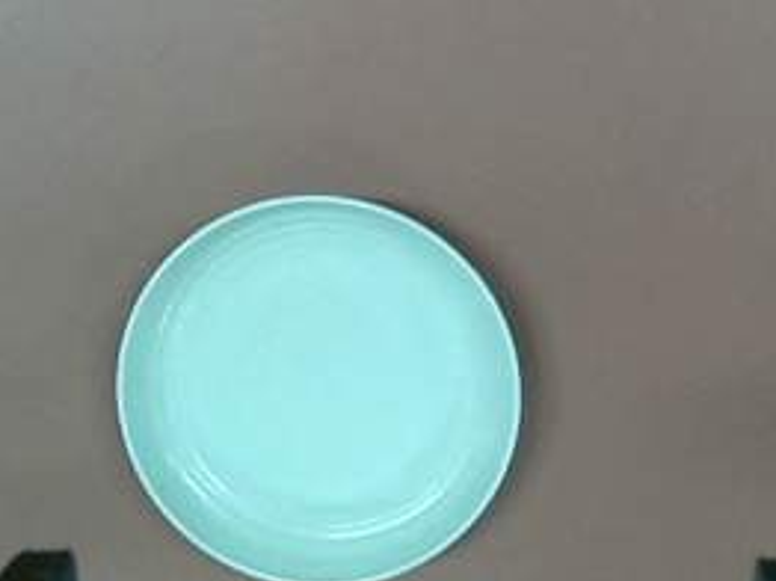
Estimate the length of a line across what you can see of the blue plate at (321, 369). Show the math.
Actual span ~ 19.8 cm
Edges: (119, 391), (519, 391)
Apparent span = 519 - 119 = 400 px
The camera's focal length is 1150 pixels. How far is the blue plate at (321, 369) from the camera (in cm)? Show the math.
Depth = focal length * actual span / apparent span = 1150 * 19.8 / 400 = 56.9 cm
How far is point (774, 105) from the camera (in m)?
0.564
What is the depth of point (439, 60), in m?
0.565
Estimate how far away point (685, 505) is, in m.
0.587
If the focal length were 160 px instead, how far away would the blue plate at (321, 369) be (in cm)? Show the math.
Depth = focal length * actual span / apparent span = 160 * 19.8 / 400 = 7.9 cm
